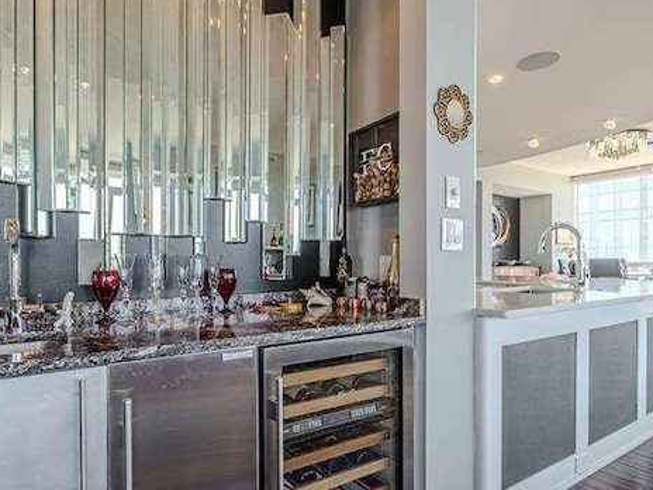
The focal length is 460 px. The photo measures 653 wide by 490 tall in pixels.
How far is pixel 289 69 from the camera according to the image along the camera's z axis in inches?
90.3

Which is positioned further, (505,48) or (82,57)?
(505,48)

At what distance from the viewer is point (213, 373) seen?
1370 mm

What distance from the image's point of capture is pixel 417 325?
188 cm

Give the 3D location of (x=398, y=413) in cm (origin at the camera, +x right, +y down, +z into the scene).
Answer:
(29, 69, 190)

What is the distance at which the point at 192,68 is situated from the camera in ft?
6.43

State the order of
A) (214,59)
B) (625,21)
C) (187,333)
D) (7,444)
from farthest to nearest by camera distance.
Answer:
(625,21) > (214,59) > (187,333) > (7,444)

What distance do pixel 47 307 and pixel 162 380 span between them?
666 mm

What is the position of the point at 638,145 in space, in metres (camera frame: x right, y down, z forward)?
(3.74, -1.19, 5.79)

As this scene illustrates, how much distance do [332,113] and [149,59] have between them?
3.11 feet

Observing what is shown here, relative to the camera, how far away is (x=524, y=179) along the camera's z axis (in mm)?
9478

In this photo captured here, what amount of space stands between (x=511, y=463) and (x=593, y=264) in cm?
705

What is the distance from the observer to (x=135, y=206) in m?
1.82

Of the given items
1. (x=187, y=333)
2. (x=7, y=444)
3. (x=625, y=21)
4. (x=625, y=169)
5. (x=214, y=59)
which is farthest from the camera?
(x=625, y=169)

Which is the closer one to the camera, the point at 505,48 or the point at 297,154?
the point at 297,154

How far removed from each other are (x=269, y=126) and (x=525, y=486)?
81.4 inches

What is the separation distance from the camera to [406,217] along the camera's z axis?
6.44ft

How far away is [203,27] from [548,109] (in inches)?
148

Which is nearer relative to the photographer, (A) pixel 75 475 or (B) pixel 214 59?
(A) pixel 75 475

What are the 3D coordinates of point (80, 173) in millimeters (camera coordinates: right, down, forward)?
(-926, -267, 1696)

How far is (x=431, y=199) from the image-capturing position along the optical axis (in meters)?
1.89

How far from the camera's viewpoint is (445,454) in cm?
194

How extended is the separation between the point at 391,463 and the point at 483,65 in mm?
2973
